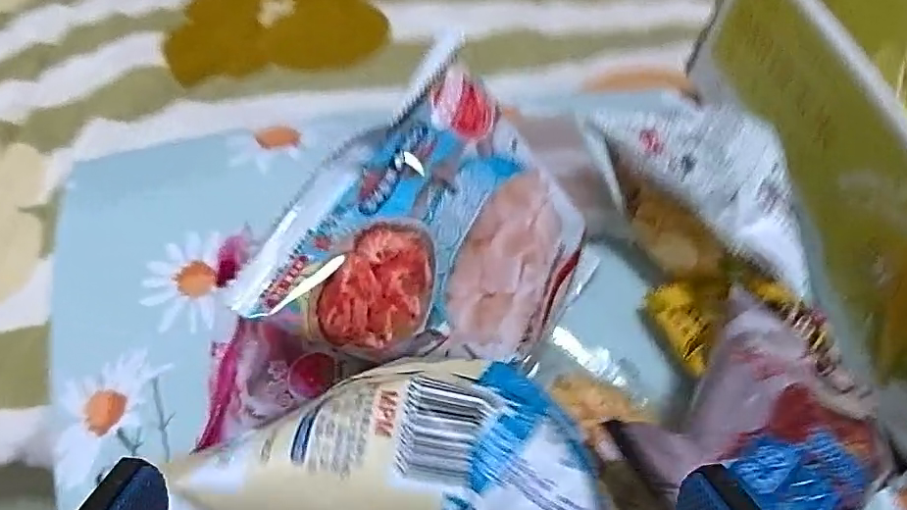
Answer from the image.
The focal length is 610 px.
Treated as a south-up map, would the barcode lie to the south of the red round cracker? No.
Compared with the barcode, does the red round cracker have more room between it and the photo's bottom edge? Yes.
